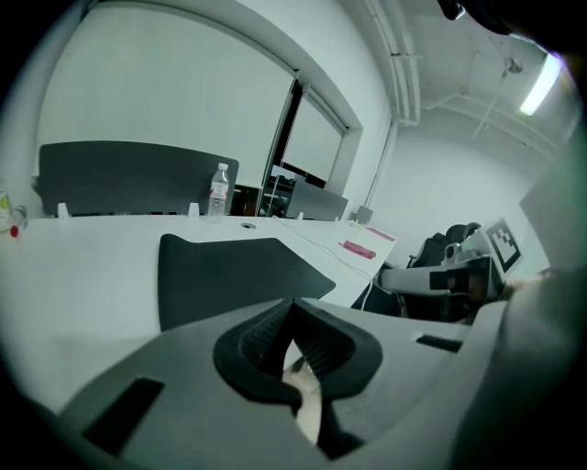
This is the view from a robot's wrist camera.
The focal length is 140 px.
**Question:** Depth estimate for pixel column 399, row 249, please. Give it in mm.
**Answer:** 2198 mm.

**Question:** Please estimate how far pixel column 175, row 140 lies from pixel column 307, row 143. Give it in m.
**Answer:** 0.946 m.

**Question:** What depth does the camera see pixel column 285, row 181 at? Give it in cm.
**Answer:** 109.5 cm.

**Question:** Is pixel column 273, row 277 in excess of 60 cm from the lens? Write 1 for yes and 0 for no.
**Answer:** 0

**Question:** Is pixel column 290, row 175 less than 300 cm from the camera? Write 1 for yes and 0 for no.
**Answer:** 1

